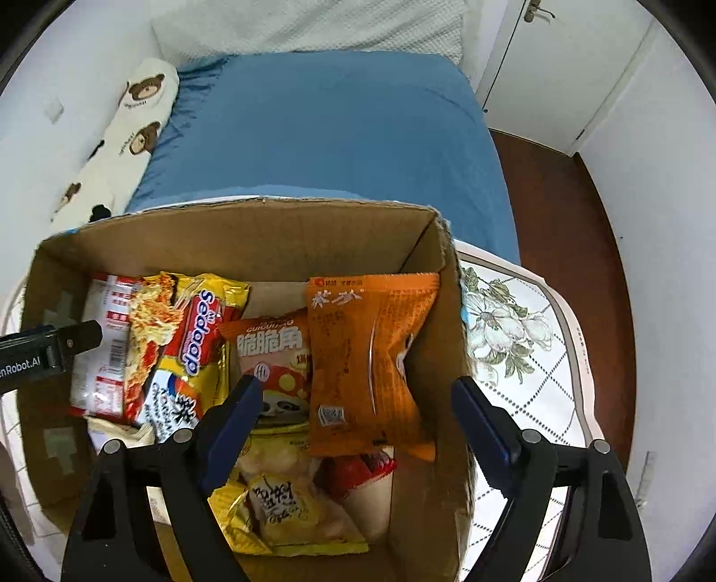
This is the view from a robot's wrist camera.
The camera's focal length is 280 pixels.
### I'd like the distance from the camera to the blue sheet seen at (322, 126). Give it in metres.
0.716

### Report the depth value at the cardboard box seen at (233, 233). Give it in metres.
0.147

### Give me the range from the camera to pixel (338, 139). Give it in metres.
0.701

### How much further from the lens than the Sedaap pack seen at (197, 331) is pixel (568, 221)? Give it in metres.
1.041

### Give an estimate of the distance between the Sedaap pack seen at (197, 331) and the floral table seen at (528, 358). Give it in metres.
0.292

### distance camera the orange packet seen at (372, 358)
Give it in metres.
0.139

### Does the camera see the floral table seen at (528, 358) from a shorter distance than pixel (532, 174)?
yes

